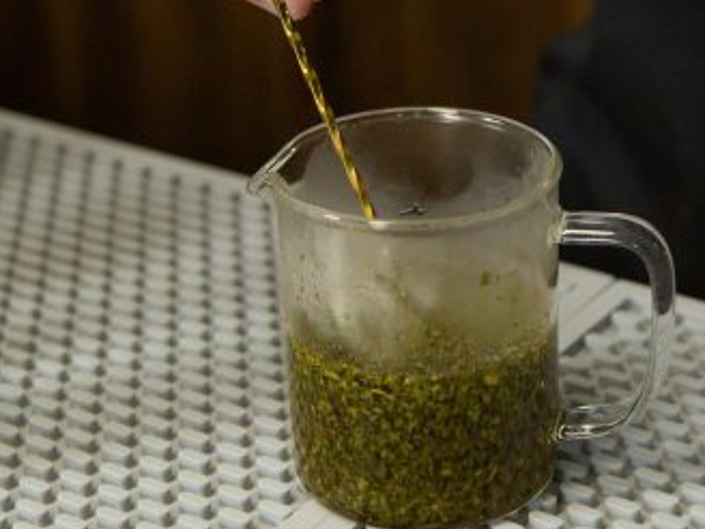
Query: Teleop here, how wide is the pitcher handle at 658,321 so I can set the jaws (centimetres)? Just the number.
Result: 4.5
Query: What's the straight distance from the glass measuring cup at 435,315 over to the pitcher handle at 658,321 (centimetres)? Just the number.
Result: 8.5
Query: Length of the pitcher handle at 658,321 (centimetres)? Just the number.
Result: 7.1
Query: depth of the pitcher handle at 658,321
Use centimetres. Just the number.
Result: 85.7
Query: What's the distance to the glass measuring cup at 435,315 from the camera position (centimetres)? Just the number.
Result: 81.7
